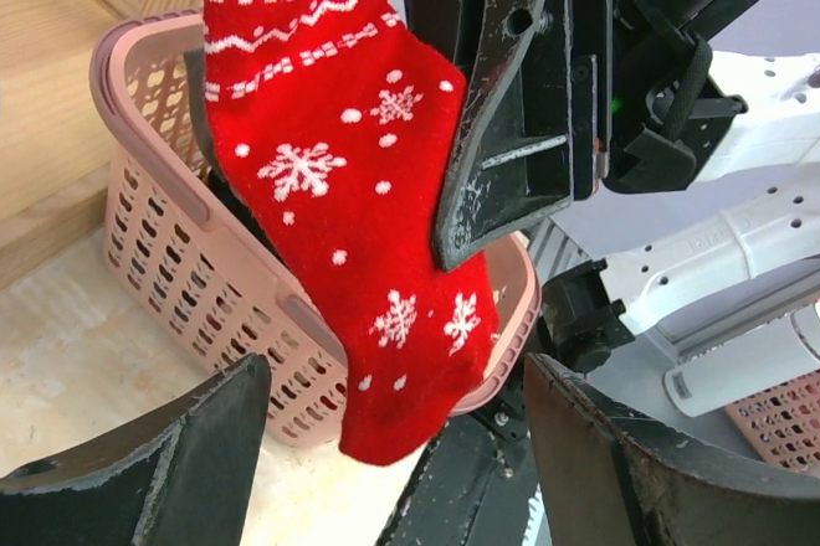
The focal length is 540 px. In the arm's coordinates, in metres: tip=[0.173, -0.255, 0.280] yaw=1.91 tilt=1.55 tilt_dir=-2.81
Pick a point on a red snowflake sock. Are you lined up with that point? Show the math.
Red snowflake sock: at (333, 96)
Where the gripper would land if lowered vertically: (395, 367)
Offset right in the image: about -0.038 m
Offset up in the image: about 0.063 m
Image right, in the arm's axes = (cos(yaw), sin(yaw)) = (cos(1.91), sin(1.91)) = (-0.333, 0.943)
Image up, in the arm's axes = (-sin(yaw), cos(yaw)) = (-0.943, -0.333)
Move = offset right * image right + offset up * image up = -0.038 * (-0.333, 0.943) + 0.063 * (-0.943, -0.333) = (-0.047, -0.057) m
Goal = tip + move = (0.173, -0.255) + (-0.047, -0.057) = (0.126, -0.312) m
Length of the move = sqrt((-0.047)^2 + (-0.057)^2) = 0.074 m
Lined up (within 0.02 m)? 0.074 >= 0.02, so no
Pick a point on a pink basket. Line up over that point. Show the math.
Pink basket: at (216, 288)
Where the gripper would land if lowered vertically: (395, 367)
Offset right in the image: about -0.036 m
Offset up in the image: about 0.126 m
Image right, in the arm's axes = (cos(yaw), sin(yaw)) = (cos(1.91), sin(1.91)) = (-0.333, 0.943)
Image up, in the arm's axes = (-sin(yaw), cos(yaw)) = (-0.943, -0.333)
Move = offset right * image right + offset up * image up = -0.036 * (-0.333, 0.943) + 0.126 * (-0.943, -0.333) = (-0.107, -0.076) m
Goal = tip + move = (0.173, -0.255) + (-0.107, -0.076) = (0.066, -0.331) m
Length of the move = sqrt((-0.107)^2 + (-0.076)^2) = 0.131 m
Lined up before moving (within 0.02 m)? 0.131 >= 0.02, so no
